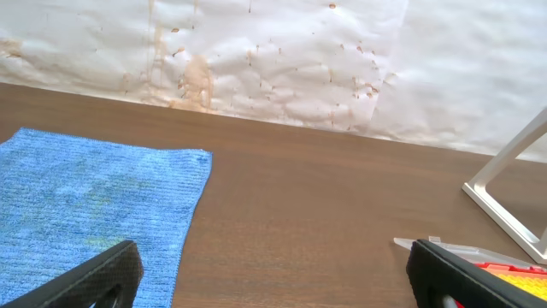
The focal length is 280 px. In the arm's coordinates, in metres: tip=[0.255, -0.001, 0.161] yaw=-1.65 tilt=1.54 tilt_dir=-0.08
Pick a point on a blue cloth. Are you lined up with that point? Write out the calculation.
Blue cloth: at (94, 193)
Going straight down, the gripper lands: below the picture
Offset right in the picture ~ -0.201 m
Offset up in the picture ~ 0.192 m
Picture right, in the arm's axes = (cos(yaw), sin(yaw)) = (cos(-1.65), sin(-1.65)) = (-0.079, -0.997)
Picture up, in the arm's axes = (-sin(yaw), cos(yaw)) = (0.997, -0.079)
Move = offset right * picture right + offset up * picture up = -0.201 * (-0.079, -0.997) + 0.192 * (0.997, -0.079) = (0.207, 0.185) m
Goal = tip + move = (0.255, -0.001) + (0.207, 0.185) = (0.462, 0.184) m
Distance to move = sqrt(0.207**2 + 0.185**2) = 0.278 m
Lined up (within 0.02 m)? 0.278 >= 0.02, so no
